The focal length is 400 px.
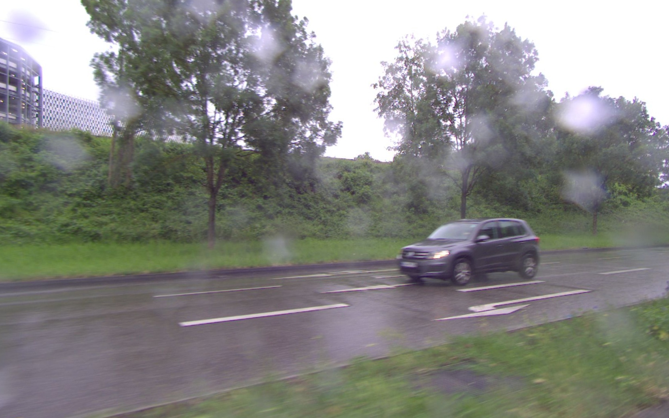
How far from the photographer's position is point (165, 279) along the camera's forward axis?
11433 millimetres

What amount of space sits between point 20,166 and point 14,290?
540 inches

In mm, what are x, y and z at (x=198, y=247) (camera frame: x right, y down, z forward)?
(-5253, 1422, 15297)

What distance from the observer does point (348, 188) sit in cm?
2915

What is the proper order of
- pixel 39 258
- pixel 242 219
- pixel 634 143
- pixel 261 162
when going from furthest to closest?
pixel 634 143
pixel 242 219
pixel 261 162
pixel 39 258

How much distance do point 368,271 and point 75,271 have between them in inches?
381

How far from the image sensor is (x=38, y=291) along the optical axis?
9886 mm

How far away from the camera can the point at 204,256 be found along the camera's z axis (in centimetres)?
1358

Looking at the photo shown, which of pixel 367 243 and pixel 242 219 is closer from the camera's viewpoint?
pixel 367 243

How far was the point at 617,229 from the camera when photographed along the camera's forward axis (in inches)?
1280

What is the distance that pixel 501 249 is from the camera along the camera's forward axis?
10385 millimetres

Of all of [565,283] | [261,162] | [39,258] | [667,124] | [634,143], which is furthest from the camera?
[667,124]

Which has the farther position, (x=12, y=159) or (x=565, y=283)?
(x=12, y=159)

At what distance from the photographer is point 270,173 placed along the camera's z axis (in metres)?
18.0

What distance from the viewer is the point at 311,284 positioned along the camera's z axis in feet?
47.1

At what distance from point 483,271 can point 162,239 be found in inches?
527

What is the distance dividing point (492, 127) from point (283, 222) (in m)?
11.5

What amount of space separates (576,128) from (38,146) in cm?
3602

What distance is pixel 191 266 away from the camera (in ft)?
38.8

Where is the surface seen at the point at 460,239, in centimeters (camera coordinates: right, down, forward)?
(315, 74, 1000)

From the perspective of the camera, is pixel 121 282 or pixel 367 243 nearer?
pixel 121 282

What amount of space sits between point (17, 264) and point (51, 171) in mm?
10863

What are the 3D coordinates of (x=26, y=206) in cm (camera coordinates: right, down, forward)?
(-1404, -11, 1794)
